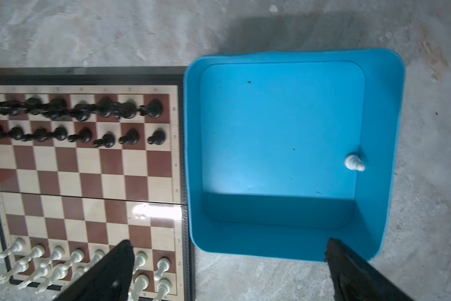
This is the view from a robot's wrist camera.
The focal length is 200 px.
If someone blew on the white pawn at <17, 245> from the side facing the middle of the photo, which way would it drift in the image, left or right?
left

If this image were displayed mirrored, would the part of the board at <77, 196> show up on the left or right half?
right

